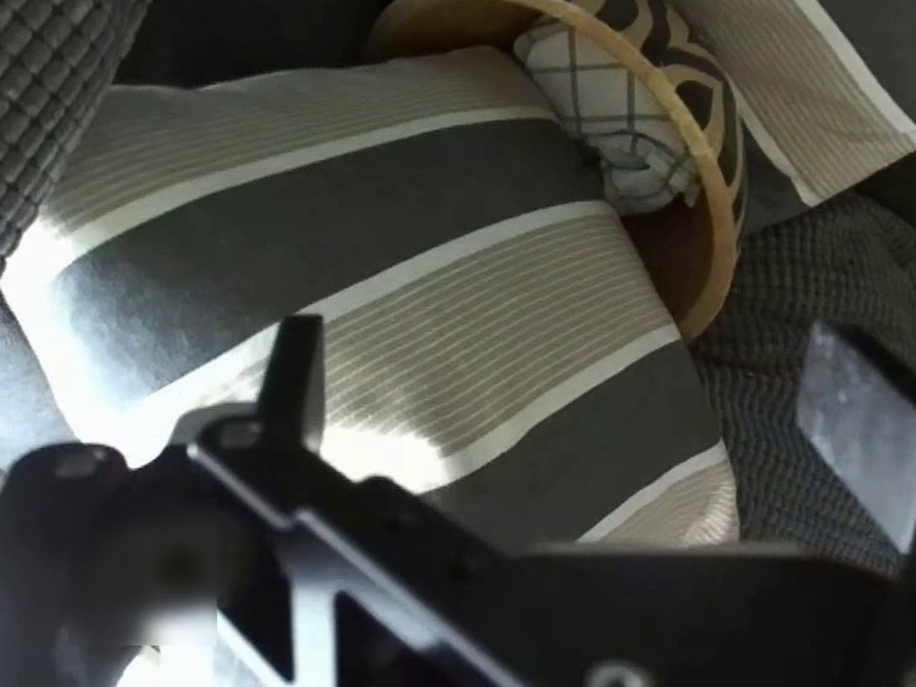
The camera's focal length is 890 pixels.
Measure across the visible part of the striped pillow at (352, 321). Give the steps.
Physical size ≈ 34.8 cm
Edge pixels: (40, 356), (652, 288)
Apparent size = √((652 - 40)² + (356 - 288)²) = 616 px
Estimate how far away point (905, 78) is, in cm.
61.3
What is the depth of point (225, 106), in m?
0.46
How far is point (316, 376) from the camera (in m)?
0.14
